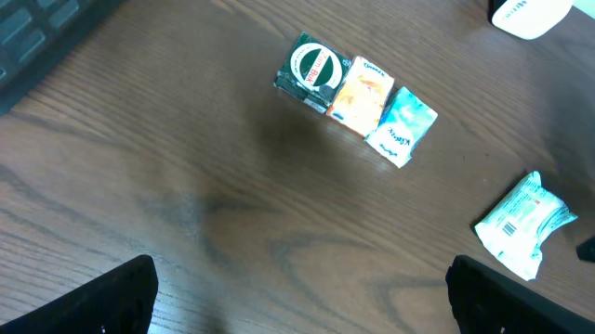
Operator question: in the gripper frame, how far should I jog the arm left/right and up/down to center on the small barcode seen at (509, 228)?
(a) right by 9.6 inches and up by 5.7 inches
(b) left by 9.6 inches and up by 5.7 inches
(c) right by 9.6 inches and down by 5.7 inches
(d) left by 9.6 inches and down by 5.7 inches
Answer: c
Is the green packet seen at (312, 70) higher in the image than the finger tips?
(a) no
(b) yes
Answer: b
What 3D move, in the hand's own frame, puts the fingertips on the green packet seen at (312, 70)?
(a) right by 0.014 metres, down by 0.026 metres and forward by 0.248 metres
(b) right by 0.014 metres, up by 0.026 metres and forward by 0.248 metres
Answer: b
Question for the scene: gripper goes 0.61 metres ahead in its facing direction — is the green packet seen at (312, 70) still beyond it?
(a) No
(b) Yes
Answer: a
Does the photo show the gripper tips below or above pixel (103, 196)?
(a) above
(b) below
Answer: b
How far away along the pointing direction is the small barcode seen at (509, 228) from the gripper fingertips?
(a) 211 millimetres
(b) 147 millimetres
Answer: a
